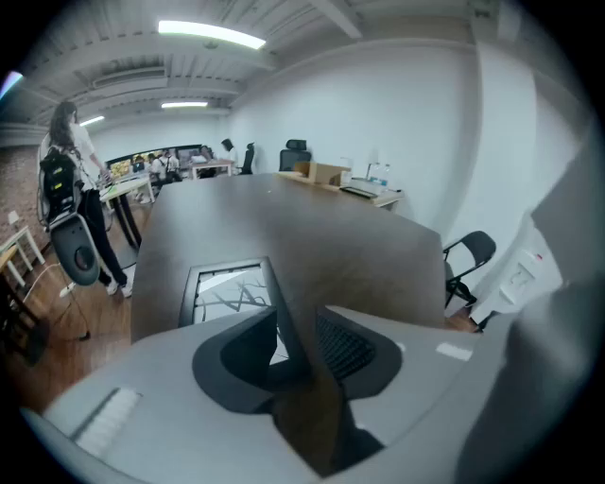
Could you check which is nearer to the camera, point [261, 128] or point [181, 164]?
Answer: Pretty sure it's point [261, 128].
Compute the depth of point [196, 147] in camera coordinates.
Answer: 3.16 metres.
Give the range difference of point [415, 225] relative to point [378, 282].
Answer: by 0.24 metres
Estimate depth: point [239, 115].
Answer: Close to 2.61 metres.
Can you tell how far point [381, 230] is from the camera?
Answer: I'd estimate 0.33 metres.
Determine the distance from point [378, 282] to point [239, 115].
Answer: Around 4.21 metres.
